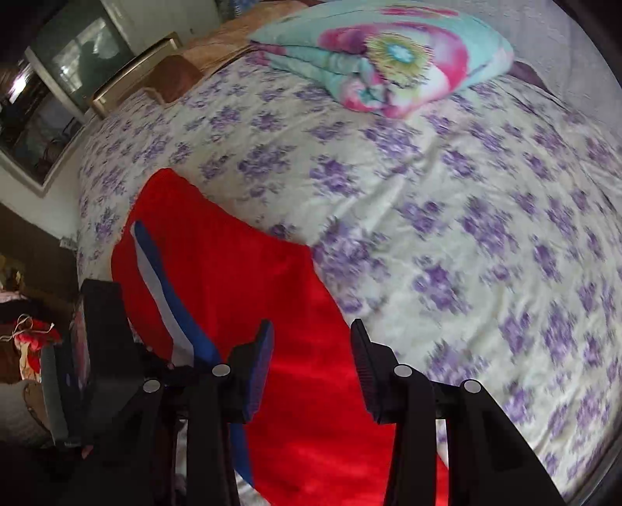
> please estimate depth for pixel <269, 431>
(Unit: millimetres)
approx. 185 mm
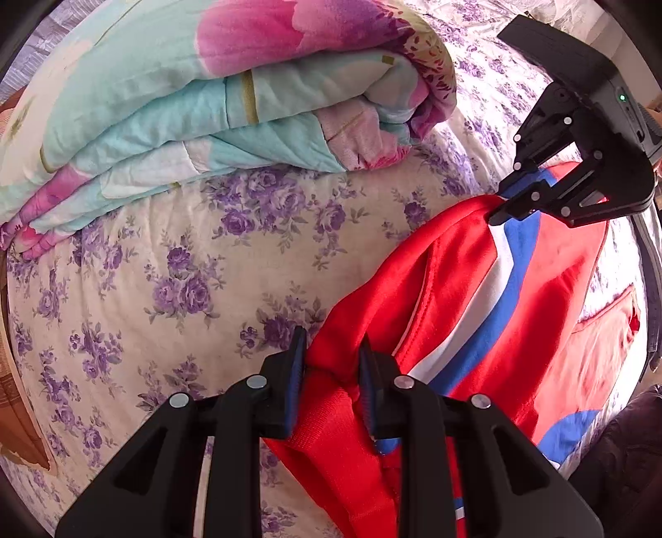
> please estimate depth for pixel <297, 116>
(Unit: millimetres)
approx. 130 mm
